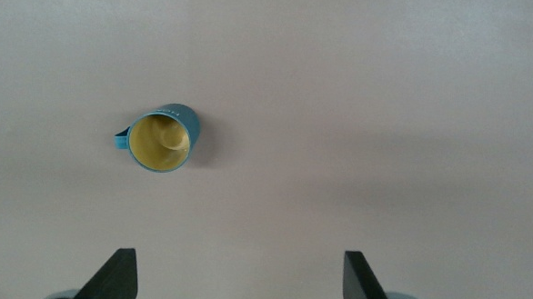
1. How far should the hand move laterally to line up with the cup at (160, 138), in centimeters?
left 15.0
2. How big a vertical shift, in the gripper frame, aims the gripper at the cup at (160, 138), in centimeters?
up 0.3
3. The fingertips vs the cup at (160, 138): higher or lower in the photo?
lower
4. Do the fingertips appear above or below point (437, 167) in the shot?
below
